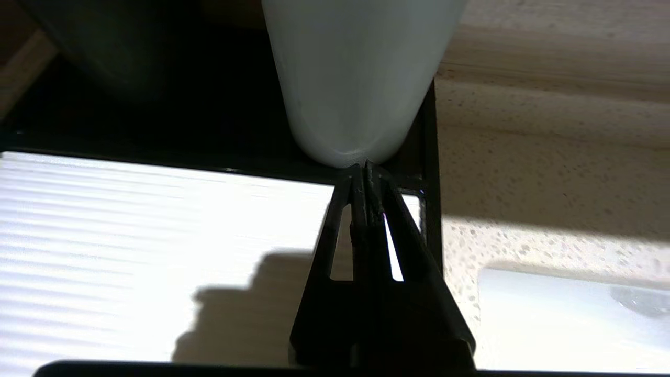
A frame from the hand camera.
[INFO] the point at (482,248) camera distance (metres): 0.22
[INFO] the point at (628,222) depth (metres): 0.23
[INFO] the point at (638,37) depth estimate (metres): 0.20
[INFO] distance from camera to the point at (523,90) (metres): 0.23
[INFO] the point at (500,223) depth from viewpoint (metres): 0.22
